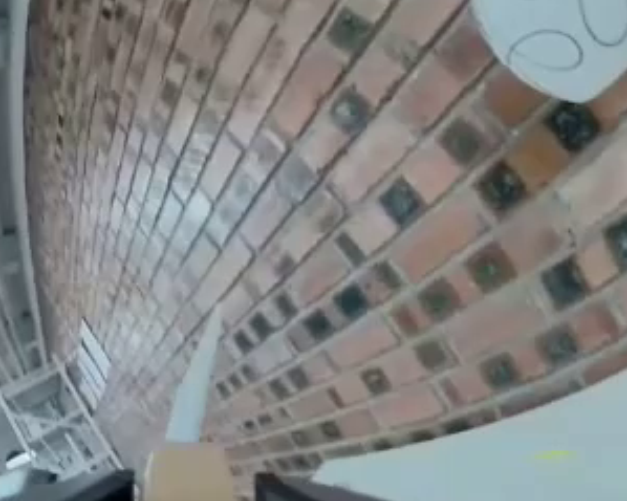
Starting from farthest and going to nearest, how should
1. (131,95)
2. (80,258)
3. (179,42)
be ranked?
(80,258) → (131,95) → (179,42)

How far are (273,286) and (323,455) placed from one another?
0.37 meters

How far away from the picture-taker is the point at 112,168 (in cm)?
68.6

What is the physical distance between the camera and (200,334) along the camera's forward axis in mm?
685

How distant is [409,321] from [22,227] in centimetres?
209.2

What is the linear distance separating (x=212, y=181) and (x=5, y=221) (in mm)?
2324

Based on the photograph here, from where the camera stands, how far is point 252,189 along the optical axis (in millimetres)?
496

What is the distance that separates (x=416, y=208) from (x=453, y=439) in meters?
0.30

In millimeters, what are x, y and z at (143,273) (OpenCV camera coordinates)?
(-436, 50, 742)

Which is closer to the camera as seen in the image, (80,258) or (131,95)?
(131,95)

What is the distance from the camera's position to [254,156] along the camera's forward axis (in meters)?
0.48

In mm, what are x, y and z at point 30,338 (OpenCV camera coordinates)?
(-3083, 902, 2462)

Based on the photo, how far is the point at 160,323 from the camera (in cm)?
77.8

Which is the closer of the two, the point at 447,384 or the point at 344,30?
the point at 344,30

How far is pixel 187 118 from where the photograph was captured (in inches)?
20.39

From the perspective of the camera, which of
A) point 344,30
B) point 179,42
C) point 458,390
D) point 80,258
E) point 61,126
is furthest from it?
point 80,258

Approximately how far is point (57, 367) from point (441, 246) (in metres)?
2.79

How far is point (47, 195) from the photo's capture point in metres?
1.01

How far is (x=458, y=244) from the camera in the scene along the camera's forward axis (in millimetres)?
375

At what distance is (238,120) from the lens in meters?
0.47

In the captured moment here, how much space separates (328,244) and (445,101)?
224 mm

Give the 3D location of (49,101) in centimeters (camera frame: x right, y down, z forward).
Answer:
(-80.7, -54.9, 77.8)

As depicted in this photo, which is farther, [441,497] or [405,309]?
[405,309]
